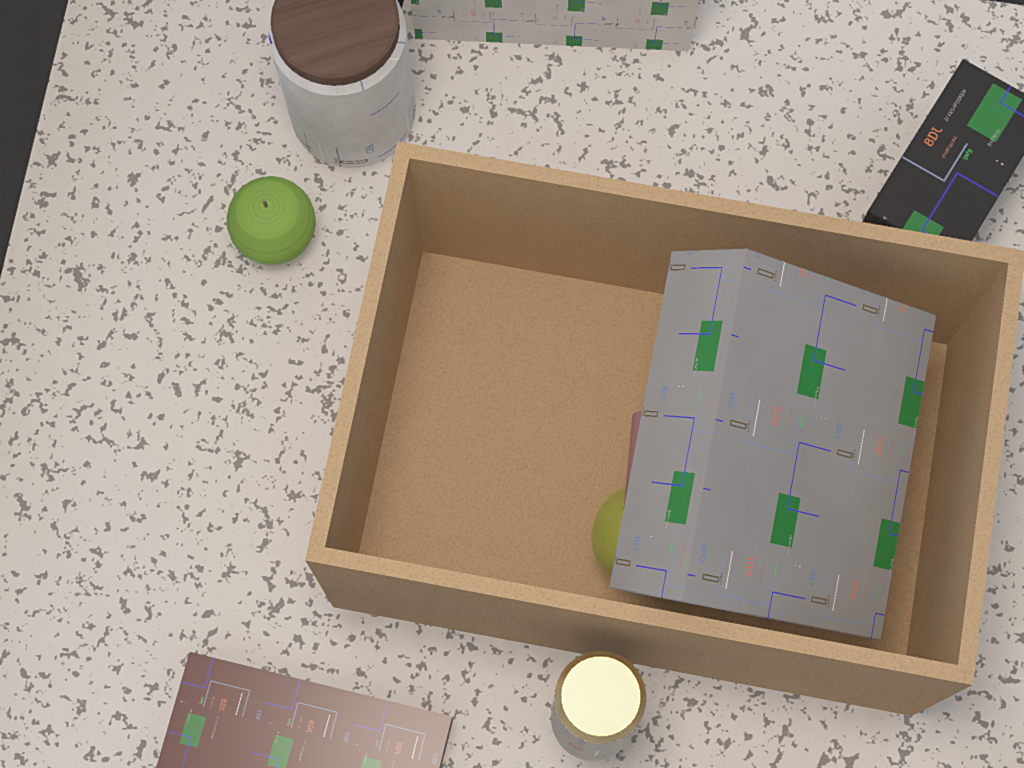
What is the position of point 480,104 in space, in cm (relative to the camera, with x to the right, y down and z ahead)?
(-2.2, -19.6, 134.0)

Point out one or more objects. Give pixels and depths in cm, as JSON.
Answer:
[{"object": "can", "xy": [597, 705], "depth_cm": 109.4}, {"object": "box", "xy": [773, 443], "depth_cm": 108.0}]

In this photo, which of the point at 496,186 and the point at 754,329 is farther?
the point at 496,186

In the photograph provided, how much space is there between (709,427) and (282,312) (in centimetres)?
36.7

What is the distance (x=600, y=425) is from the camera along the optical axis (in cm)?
127.4

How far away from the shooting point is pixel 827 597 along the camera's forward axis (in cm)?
111.0

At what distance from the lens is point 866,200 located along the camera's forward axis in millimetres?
1319

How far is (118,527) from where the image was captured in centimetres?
125.9

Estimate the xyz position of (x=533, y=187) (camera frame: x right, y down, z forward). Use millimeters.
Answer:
(13, -119, 1154)

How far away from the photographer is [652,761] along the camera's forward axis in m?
1.217

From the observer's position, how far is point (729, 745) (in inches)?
48.02

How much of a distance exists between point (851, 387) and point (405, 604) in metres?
0.301

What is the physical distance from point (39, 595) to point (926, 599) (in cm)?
57.1

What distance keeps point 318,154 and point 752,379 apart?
39.4 centimetres

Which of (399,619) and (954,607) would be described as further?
(399,619)

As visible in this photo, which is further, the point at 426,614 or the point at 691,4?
the point at 691,4

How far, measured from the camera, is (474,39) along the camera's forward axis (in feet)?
4.424

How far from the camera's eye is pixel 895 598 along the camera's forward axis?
1.242 m
